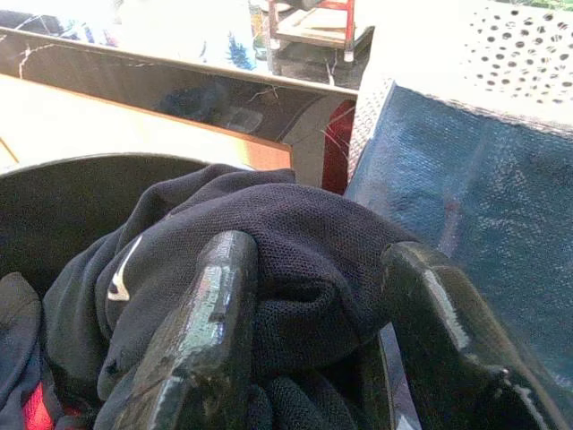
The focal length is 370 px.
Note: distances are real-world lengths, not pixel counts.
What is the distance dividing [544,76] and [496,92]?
2.6 centimetres

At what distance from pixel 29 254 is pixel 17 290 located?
23 millimetres

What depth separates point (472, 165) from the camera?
0.264 meters

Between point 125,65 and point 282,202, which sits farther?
point 125,65

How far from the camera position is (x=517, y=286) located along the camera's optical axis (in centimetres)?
27.8

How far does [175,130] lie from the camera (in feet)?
2.065

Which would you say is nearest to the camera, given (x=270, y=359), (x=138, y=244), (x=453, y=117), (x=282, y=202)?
(x=270, y=359)

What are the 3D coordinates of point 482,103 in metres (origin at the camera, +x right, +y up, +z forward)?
(0.126, 0.072, 0.235)

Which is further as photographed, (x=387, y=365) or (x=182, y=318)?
(x=387, y=365)

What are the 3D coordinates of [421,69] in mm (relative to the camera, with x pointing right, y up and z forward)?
(96, 105, 260)

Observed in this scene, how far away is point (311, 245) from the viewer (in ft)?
0.357

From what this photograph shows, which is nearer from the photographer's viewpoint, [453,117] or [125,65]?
[453,117]

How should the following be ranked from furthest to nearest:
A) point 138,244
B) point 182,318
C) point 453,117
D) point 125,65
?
1. point 125,65
2. point 453,117
3. point 138,244
4. point 182,318

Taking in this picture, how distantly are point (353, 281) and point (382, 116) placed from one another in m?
0.257

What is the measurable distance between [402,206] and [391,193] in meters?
0.017

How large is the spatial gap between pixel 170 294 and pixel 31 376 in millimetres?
154

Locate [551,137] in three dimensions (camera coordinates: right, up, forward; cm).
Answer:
(16.3, 4.8, 22.3)

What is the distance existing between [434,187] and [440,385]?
0.843 ft

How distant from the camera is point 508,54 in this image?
206mm

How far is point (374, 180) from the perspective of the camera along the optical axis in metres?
0.363

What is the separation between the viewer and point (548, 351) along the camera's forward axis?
28.6 cm

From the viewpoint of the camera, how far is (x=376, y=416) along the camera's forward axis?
111 millimetres

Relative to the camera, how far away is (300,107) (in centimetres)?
44.8
